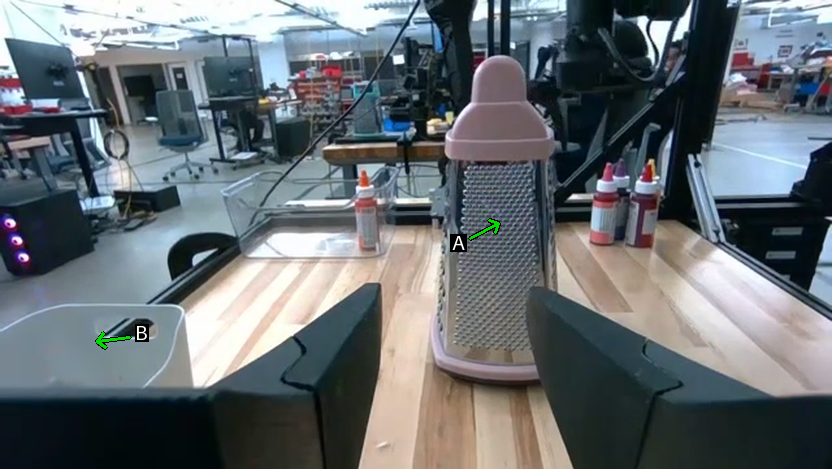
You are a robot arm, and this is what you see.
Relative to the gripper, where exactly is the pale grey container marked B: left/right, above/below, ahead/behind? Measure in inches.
left by 11.6, down by 6.1 and forward by 8.5
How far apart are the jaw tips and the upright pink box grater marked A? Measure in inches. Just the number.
8.6
